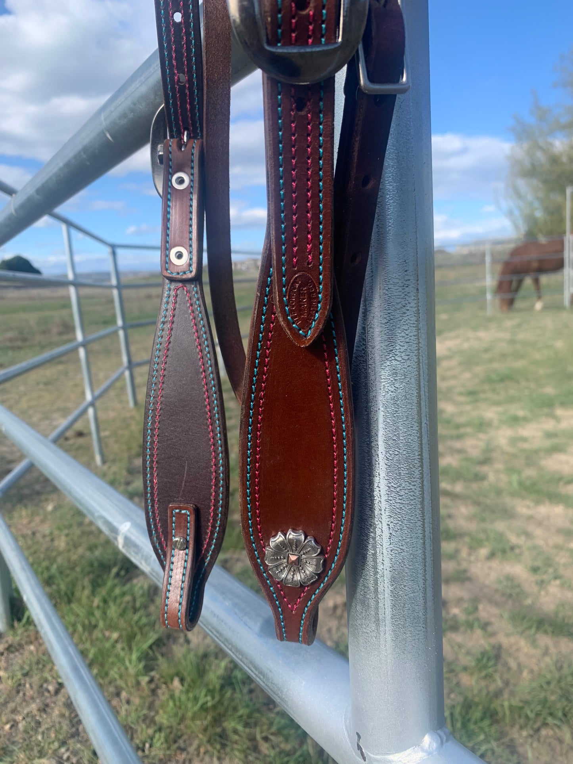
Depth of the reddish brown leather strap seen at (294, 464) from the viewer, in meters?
0.391 m.
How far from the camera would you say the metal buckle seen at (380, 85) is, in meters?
Roughly 0.309 m from the viewpoint.
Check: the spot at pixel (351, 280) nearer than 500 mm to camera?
yes
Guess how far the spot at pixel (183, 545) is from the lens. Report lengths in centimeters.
Depth: 45.9 cm.
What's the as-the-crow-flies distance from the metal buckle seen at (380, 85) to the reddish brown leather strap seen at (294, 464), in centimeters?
Estimated: 21.5 cm.
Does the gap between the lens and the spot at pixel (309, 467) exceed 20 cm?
yes
